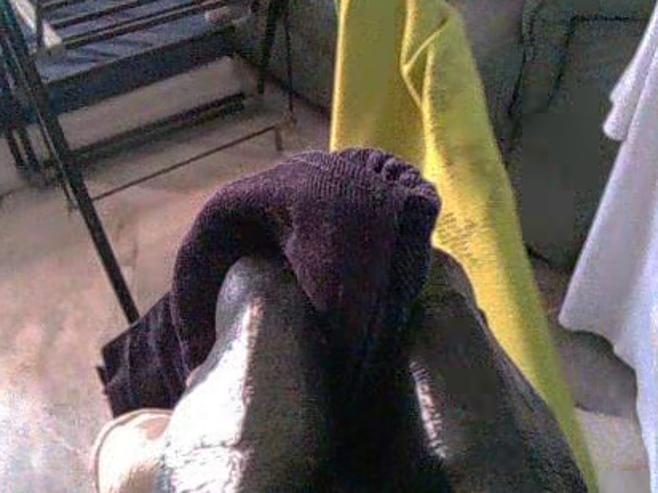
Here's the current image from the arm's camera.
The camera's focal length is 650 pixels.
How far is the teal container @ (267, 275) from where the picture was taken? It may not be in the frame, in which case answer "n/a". n/a
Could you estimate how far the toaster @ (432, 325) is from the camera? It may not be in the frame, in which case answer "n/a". n/a
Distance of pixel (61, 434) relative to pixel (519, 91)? The vector from pixel (519, 91) to pixel (61, 434) has a length of 0.83 m.
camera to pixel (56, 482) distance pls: The camera's distance to pixel (56, 482) comes out to 0.87 m.
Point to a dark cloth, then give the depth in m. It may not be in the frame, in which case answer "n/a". (318, 243), 0.07 m
